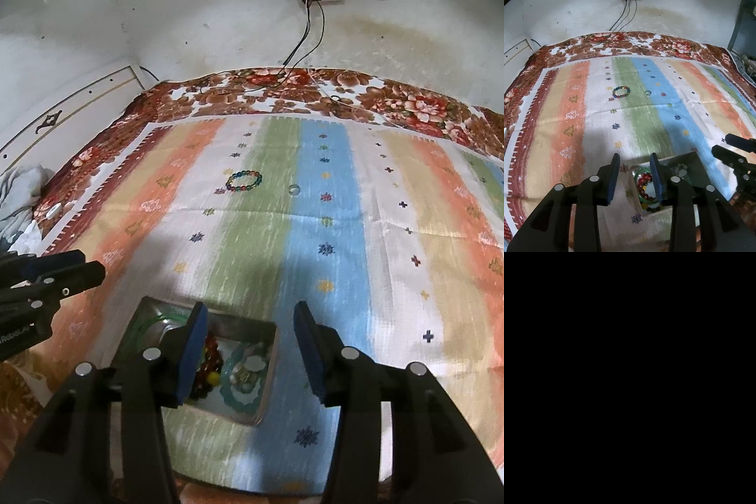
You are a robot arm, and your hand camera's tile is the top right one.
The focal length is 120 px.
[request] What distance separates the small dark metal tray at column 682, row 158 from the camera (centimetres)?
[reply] approx. 23 centimetres
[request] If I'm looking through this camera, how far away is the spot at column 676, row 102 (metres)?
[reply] approx. 0.40 metres
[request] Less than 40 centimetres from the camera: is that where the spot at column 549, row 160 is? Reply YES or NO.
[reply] YES
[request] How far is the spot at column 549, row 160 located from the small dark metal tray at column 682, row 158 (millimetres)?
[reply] approx. 319 millimetres
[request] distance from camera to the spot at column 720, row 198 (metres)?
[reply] approx. 0.05 metres
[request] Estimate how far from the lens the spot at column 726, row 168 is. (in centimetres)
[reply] approx. 24 centimetres
